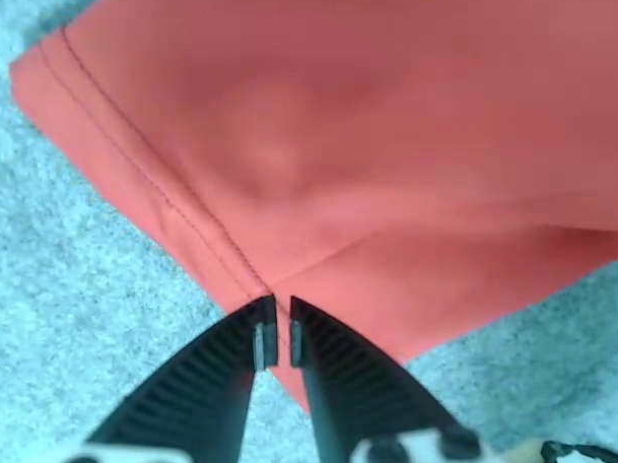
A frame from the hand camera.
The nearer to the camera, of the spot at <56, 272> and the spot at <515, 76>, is the spot at <515, 76>.
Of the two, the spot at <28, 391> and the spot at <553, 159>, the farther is the spot at <28, 391>.
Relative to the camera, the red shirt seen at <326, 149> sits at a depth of 13 centimeters.
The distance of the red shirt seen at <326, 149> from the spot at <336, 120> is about 1 centimeter.
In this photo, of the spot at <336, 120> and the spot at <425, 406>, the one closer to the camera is the spot at <425, 406>.
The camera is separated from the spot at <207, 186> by 14 centimeters.
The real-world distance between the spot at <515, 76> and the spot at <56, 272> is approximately 16 centimeters.
